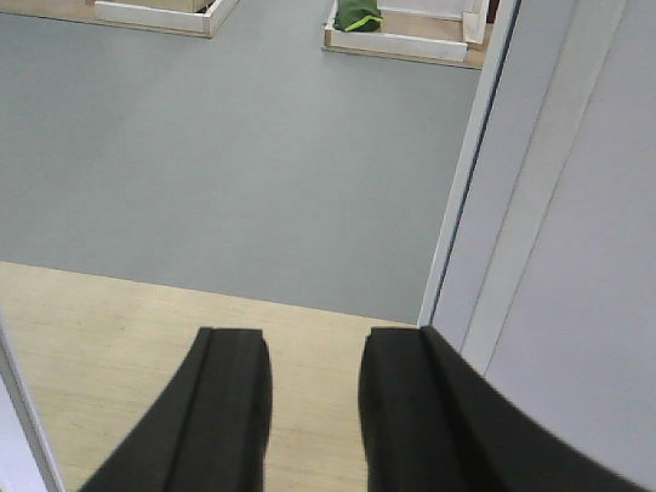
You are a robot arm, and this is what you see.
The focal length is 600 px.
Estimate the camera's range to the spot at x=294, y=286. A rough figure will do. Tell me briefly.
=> Roughly 5 feet from the viewpoint.
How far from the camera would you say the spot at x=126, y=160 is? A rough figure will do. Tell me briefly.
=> About 6 feet from the camera.
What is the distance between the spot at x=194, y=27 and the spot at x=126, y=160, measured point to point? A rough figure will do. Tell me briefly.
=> Roughly 4 feet.
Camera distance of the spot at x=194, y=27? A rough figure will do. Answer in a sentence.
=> That's 9 feet.
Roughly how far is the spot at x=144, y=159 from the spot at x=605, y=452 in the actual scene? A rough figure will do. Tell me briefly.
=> Approximately 5 feet.
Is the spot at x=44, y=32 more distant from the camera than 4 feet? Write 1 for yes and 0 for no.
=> 1
